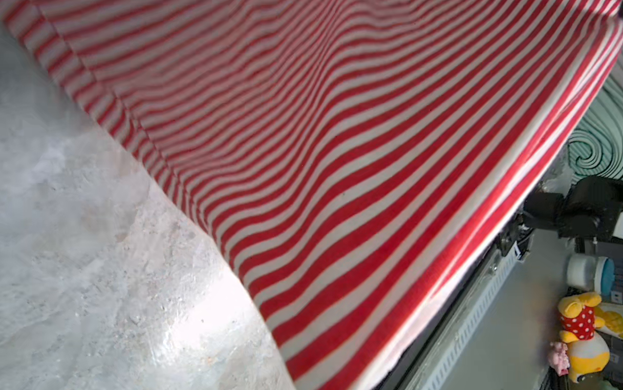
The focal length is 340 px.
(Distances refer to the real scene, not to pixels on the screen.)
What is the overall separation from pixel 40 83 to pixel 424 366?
0.491 metres

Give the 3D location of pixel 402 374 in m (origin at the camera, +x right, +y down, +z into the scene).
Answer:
(0.119, 0.219, 0.440)

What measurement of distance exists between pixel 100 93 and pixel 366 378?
0.693ft

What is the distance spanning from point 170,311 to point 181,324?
0.55 inches

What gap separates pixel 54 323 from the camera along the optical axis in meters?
0.213

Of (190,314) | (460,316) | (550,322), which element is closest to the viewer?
(190,314)

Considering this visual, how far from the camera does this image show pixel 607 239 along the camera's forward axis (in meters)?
0.504

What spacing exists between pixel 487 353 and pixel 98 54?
665 millimetres

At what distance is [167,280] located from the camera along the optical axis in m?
0.253

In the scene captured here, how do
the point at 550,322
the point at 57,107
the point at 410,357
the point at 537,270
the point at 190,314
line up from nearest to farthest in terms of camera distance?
1. the point at 57,107
2. the point at 190,314
3. the point at 410,357
4. the point at 537,270
5. the point at 550,322

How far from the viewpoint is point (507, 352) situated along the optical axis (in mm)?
642

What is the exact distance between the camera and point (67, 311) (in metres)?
0.217

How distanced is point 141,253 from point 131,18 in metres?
0.142

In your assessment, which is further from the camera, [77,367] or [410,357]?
[410,357]

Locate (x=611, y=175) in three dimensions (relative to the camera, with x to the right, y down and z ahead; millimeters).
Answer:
(688, -41, 769)

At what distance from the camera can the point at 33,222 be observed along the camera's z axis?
0.674ft

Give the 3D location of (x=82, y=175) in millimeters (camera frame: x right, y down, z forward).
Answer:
(-143, -11, 219)

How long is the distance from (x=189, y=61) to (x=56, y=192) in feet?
0.358

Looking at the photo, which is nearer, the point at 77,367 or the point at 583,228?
the point at 77,367

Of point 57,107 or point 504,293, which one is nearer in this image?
point 57,107

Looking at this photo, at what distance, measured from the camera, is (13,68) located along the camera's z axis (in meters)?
0.197

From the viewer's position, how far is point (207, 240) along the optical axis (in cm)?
27.1

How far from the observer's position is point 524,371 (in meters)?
0.708
